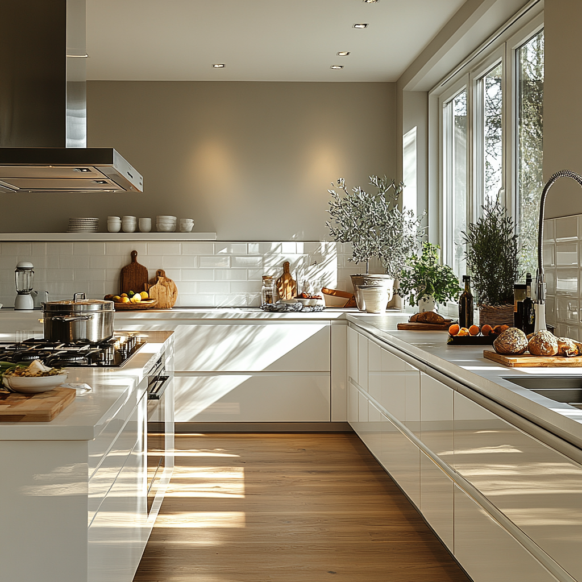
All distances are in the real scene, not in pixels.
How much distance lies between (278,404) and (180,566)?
2.03 m

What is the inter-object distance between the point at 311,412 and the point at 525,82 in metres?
2.57

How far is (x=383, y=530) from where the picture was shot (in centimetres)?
287

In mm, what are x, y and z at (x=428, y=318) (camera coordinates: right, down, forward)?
(756, 152, 3453)

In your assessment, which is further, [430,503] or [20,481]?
[430,503]

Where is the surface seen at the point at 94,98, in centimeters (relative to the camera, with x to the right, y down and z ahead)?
(-161, -158, 516)

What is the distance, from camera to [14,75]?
2883mm

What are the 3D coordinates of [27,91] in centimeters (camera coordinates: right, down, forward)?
(-121, -92, 289)

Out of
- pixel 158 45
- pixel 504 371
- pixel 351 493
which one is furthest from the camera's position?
pixel 158 45

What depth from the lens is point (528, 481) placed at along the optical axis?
1563 millimetres

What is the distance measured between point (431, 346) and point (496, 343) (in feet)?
1.55

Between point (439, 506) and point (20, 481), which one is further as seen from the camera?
point (439, 506)

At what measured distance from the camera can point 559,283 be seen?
2613 millimetres

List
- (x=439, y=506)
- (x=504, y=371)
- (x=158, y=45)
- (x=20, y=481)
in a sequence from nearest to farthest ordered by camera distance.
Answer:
(x=20, y=481)
(x=504, y=371)
(x=439, y=506)
(x=158, y=45)

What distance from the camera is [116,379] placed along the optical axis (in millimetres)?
1954

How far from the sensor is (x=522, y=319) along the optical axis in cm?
250

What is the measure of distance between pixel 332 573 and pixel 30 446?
1488mm

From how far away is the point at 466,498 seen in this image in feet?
6.63

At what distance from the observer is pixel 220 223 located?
5.23 meters

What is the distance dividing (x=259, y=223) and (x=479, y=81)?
2.06 m

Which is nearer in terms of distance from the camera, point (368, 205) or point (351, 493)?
point (351, 493)

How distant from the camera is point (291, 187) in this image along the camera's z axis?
525 cm

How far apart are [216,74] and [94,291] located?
2.01m
